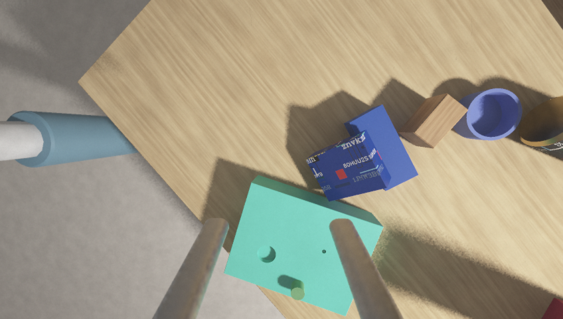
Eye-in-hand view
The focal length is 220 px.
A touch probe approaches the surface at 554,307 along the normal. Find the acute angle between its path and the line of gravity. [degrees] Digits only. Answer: 90
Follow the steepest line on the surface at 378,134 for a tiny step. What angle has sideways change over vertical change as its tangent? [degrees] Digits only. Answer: 90
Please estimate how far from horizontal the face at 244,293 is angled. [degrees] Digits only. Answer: 0
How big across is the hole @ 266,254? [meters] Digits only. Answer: 0.026
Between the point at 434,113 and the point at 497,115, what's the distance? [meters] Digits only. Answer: 0.108
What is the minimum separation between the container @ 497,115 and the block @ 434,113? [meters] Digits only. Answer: 0.009
